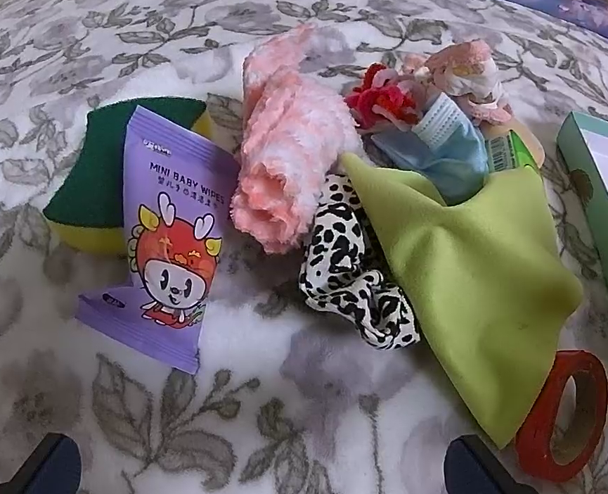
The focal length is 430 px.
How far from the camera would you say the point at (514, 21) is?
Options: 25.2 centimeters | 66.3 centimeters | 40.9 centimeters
40.9 centimeters
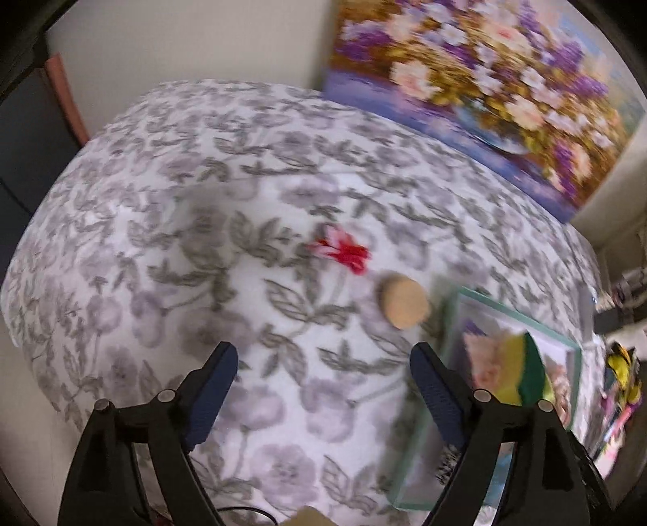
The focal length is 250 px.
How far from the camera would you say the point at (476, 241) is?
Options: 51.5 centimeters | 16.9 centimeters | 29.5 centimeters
29.5 centimeters
